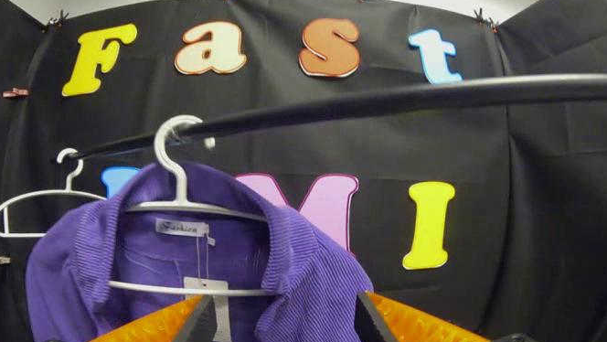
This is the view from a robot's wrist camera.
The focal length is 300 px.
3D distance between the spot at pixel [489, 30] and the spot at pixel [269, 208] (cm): 141.4
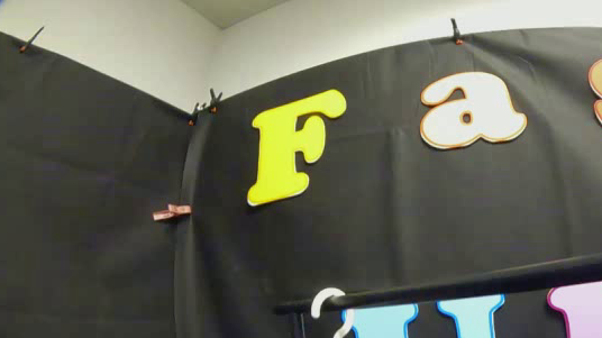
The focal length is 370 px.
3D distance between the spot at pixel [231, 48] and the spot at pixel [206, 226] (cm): 106.0
